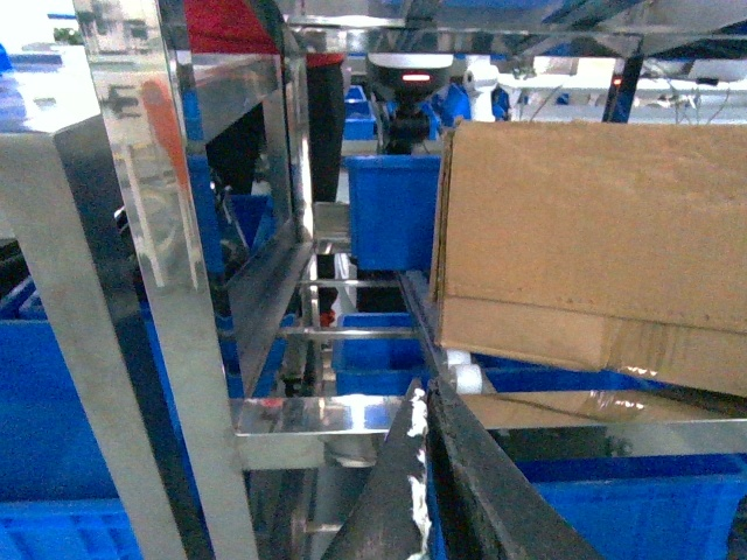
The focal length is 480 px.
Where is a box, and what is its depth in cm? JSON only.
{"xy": [590, 247], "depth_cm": 37.3}
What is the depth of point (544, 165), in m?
0.37
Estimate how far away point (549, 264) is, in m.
0.39
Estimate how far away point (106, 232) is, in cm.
27.0
